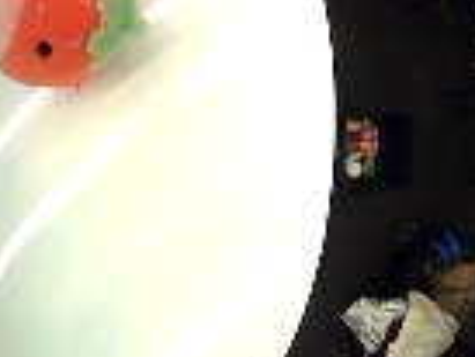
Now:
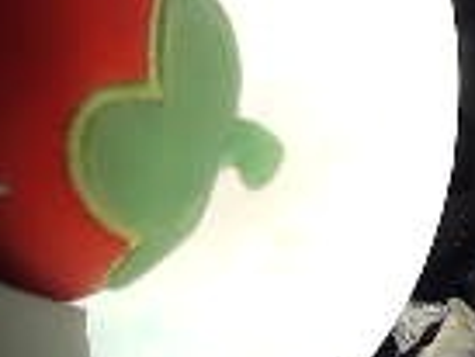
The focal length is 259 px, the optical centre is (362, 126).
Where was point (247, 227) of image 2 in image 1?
[139, 226]
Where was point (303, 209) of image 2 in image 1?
[184, 207]
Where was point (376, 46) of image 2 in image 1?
[241, 52]
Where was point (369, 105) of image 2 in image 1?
[236, 107]
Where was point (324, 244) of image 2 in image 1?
[209, 240]
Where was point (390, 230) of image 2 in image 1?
[274, 224]
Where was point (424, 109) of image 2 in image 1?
[295, 105]
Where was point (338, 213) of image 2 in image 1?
[217, 209]
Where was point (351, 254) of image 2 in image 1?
[239, 249]
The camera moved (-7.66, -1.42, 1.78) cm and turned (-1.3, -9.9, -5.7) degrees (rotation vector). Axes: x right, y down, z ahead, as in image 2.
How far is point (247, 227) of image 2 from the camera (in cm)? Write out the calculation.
Match in image 1: (139, 226)
Lens distortion: too large to triangulate
Depth by eye ≈ 18.1 cm
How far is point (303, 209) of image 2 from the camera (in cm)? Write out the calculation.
Match in image 1: (184, 207)
Lens distortion: too large to triangulate
Depth by eye ≈ 19.7 cm
